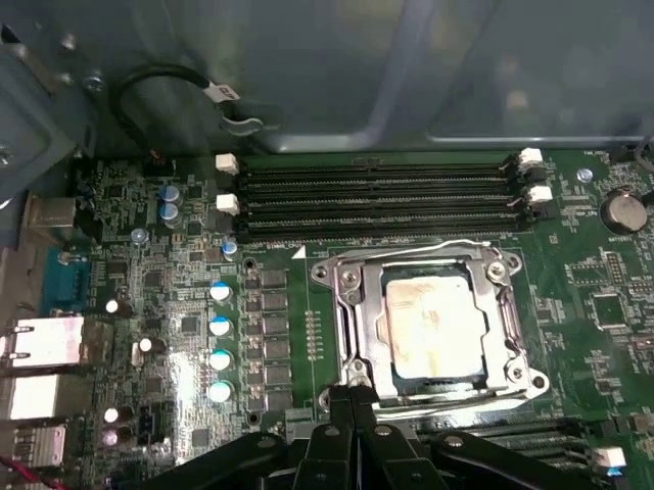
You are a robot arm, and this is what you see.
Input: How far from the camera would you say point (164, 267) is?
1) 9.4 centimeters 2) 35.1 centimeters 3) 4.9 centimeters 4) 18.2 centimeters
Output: 4)
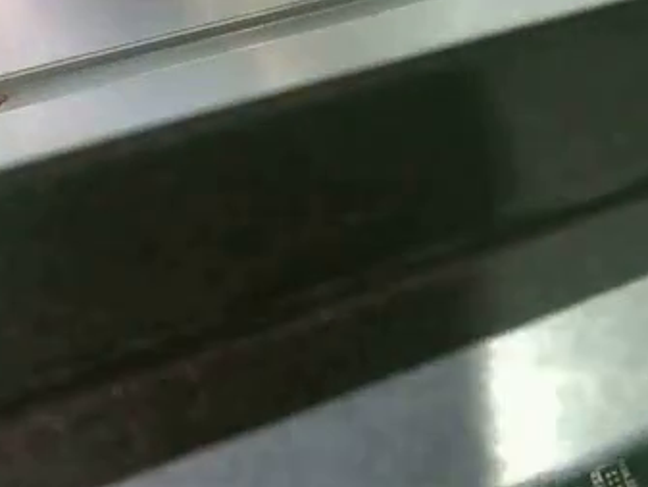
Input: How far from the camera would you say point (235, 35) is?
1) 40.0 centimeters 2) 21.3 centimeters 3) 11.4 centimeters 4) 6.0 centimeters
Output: 2)
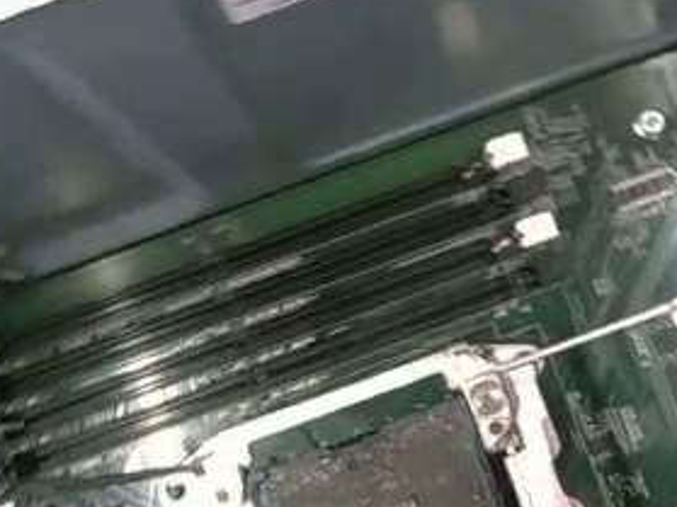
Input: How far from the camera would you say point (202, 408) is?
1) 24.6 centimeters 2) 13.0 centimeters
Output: 1)
